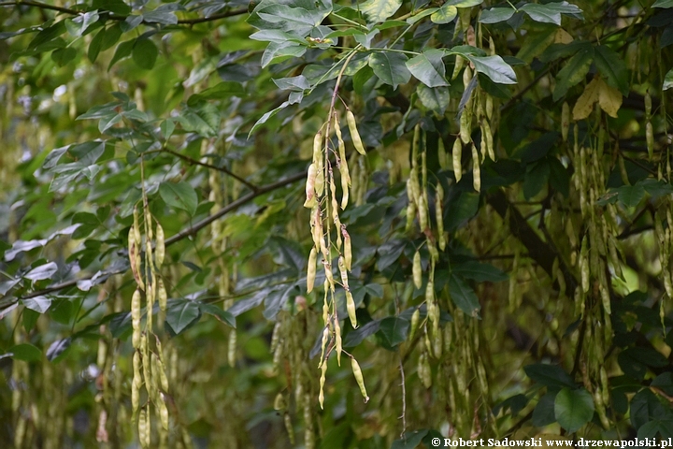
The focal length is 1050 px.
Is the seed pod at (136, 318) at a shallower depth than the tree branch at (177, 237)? Yes.
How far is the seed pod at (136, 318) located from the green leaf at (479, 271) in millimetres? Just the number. 382
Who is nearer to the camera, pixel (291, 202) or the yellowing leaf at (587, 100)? yellowing leaf at (587, 100)
